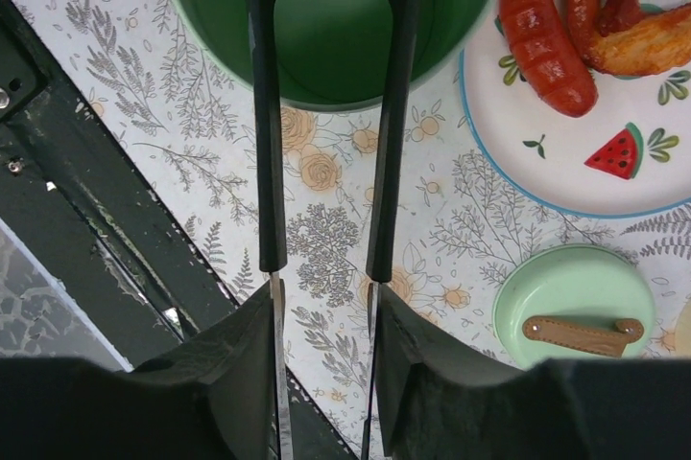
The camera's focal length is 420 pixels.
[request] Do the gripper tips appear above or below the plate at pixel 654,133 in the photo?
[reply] below
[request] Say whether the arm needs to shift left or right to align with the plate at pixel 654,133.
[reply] right
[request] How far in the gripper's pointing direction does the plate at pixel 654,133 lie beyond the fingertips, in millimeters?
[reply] around 138 mm
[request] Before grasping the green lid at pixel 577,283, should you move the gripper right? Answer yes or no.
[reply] yes
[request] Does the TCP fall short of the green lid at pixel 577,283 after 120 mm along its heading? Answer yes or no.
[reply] no
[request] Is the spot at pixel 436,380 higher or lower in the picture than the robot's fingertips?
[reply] lower
